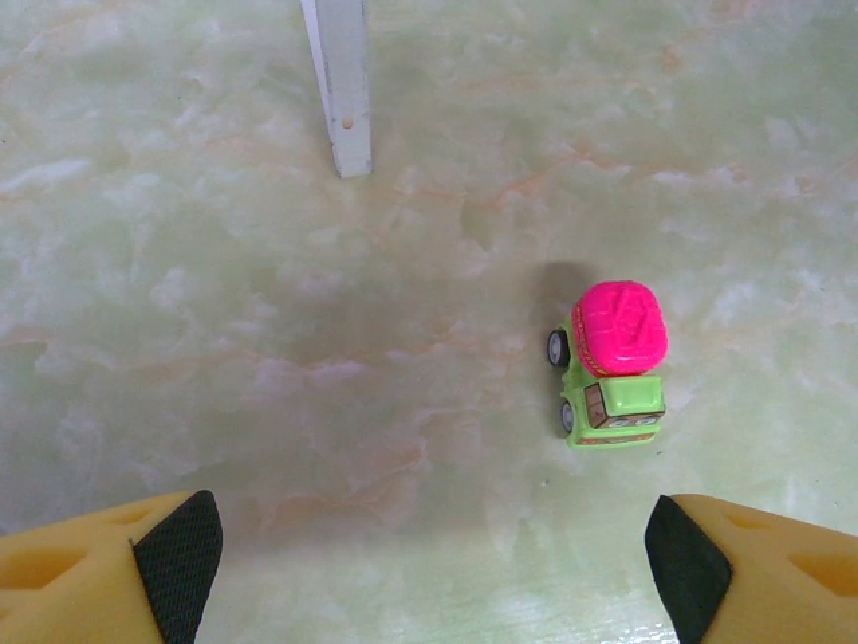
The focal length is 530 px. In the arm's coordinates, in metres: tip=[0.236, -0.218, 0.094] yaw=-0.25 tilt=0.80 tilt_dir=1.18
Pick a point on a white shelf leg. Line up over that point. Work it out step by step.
White shelf leg: at (335, 20)
Spot straight below the gripper: (400, 481)
Gap right in the picture ~ -0.025 m
Gap up in the picture ~ 0.105 m
Picture right, in the arm's axes = (cos(yaw), sin(yaw)) = (cos(-0.25), sin(-0.25)) = (0.969, -0.247)
Picture up, in the arm's axes = (-sin(yaw), cos(yaw)) = (0.247, 0.969)
Move = gap right * picture right + gap up * picture up = -0.025 * (0.969, -0.247) + 0.105 * (0.247, 0.969) = (0.002, 0.108) m
Goal = tip + move = (0.236, -0.218) + (0.002, 0.108) = (0.238, -0.110) m
Length of the move = sqrt(0.002**2 + 0.108**2) = 0.108 m
Already lined up (within 0.02 m)? 0.108 >= 0.02, so no
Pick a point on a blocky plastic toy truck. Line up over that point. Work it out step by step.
Blocky plastic toy truck: at (611, 341)
Spot straight below the gripper: (400, 481)
Gap right in the picture ~ 0.059 m
Gap up in the picture ~ 0.041 m
Picture right, in the arm's axes = (cos(yaw), sin(yaw)) = (cos(-0.25), sin(-0.25)) = (0.969, -0.247)
Picture up, in the arm's axes = (-sin(yaw), cos(yaw)) = (0.247, 0.969)
Move = gap right * picture right + gap up * picture up = 0.059 * (0.969, -0.247) + 0.041 * (0.247, 0.969) = (0.067, 0.025) m
Goal = tip + move = (0.236, -0.218) + (0.067, 0.025) = (0.303, -0.193) m
Length of the move = sqrt(0.067**2 + 0.025**2) = 0.072 m
Already lined up (within 0.02 m)? 0.072 >= 0.02, so no
